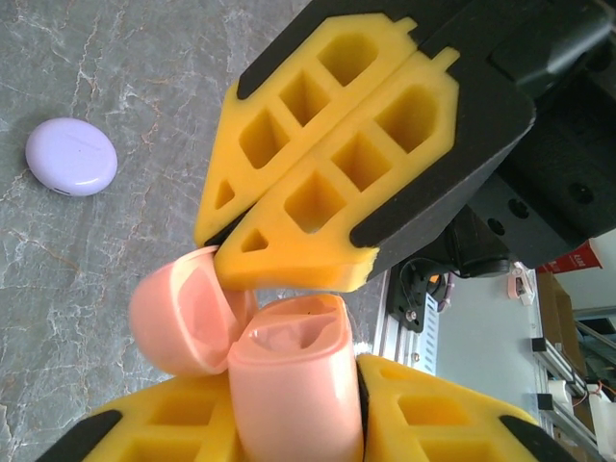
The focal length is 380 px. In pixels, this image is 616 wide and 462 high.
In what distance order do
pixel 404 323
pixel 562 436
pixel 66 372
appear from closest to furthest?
pixel 66 372, pixel 404 323, pixel 562 436

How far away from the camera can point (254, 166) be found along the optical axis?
88mm

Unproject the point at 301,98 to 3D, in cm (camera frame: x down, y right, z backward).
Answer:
(-3.0, 0.0, -8.5)

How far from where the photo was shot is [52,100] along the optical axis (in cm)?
24.6

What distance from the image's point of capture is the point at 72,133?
228 mm

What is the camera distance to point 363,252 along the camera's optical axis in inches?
2.80

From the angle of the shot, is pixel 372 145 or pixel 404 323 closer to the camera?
pixel 372 145

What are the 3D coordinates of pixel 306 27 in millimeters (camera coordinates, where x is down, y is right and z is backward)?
(-44, 1, -80)

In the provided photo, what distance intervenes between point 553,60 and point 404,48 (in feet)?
0.083

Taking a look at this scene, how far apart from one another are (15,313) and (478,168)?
238mm

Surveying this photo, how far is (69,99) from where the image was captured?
253 millimetres

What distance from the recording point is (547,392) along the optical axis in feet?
2.560

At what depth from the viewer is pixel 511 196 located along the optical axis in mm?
105

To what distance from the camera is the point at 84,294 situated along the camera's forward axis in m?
0.229

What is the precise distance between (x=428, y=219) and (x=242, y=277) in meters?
0.040

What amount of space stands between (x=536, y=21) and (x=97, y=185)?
0.790 ft

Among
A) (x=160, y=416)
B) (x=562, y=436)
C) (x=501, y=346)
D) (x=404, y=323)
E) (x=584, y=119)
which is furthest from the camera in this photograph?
(x=562, y=436)

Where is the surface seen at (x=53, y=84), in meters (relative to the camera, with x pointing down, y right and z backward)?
(-0.098, -0.166, -0.248)

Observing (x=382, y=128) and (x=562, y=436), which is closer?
(x=382, y=128)

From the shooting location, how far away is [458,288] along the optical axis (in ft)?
2.008

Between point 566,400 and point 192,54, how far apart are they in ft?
3.054

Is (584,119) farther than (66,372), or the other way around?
(66,372)

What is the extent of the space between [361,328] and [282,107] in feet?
1.176
